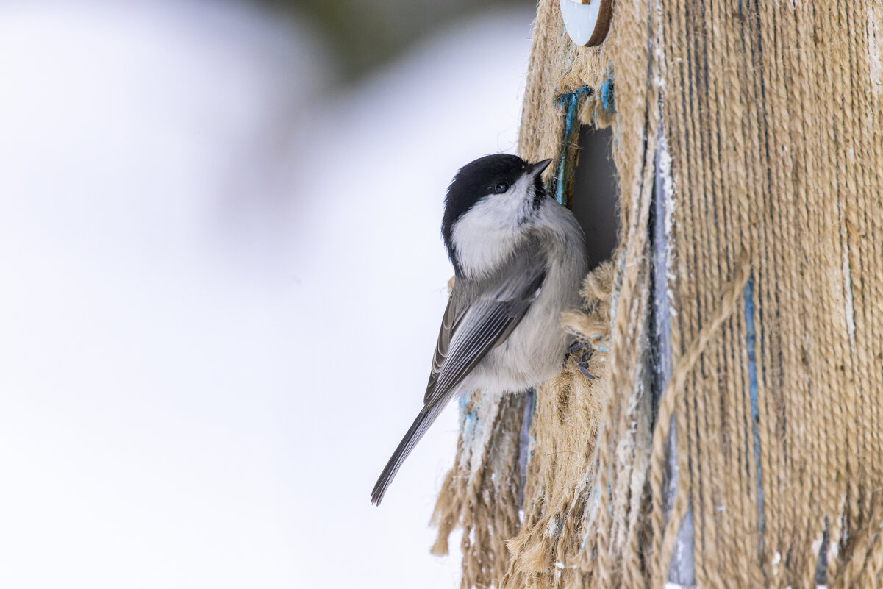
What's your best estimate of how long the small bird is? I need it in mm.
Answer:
In real life, the small bird is about 110 millimeters long.
